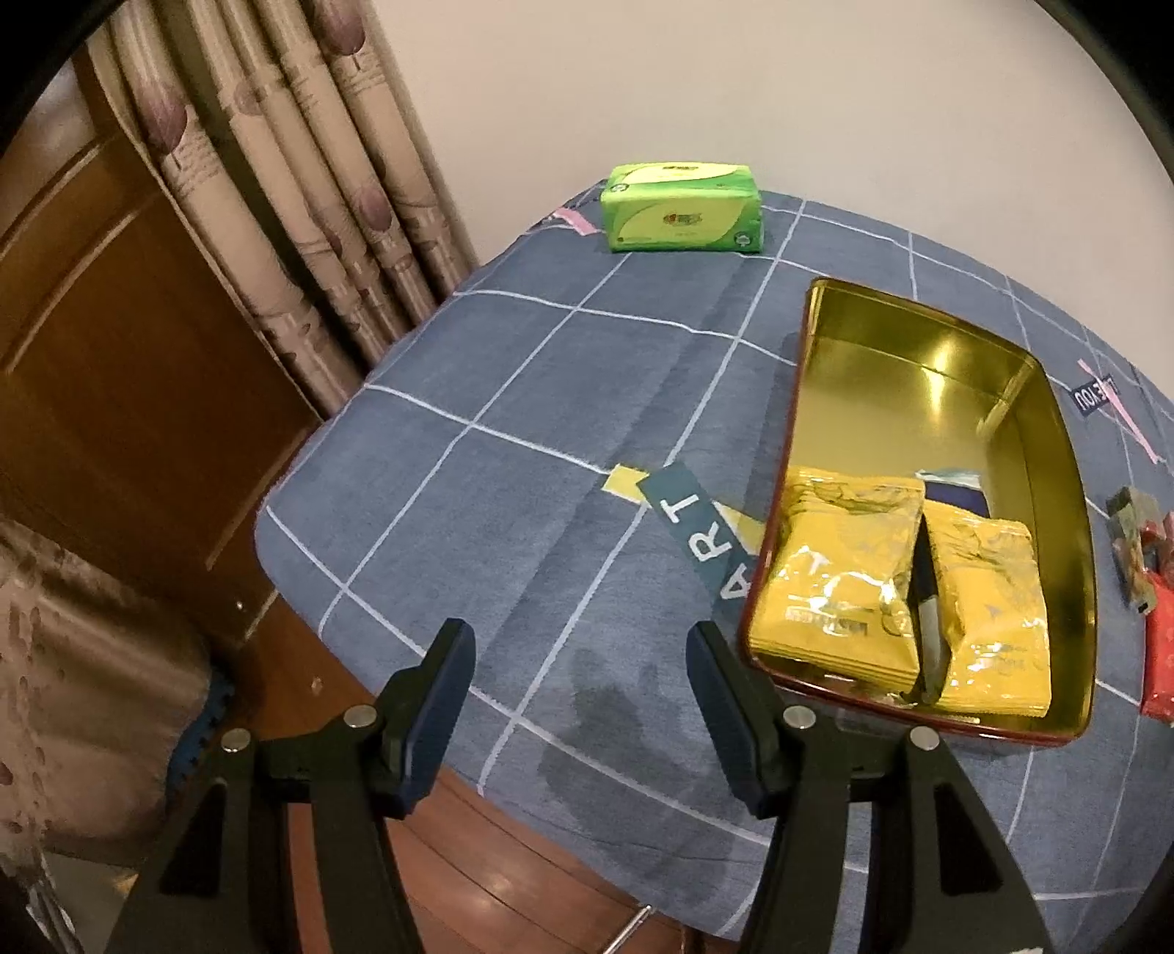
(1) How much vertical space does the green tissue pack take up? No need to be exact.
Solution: It's 0.06 meters tall.
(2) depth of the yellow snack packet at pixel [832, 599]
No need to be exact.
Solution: It's roughly 0.15 meters from the lens.
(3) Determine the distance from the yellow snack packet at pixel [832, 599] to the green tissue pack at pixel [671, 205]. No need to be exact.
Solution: 0.32 meters or so.
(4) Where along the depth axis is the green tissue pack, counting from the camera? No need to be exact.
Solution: Depth: 0.31 meters.
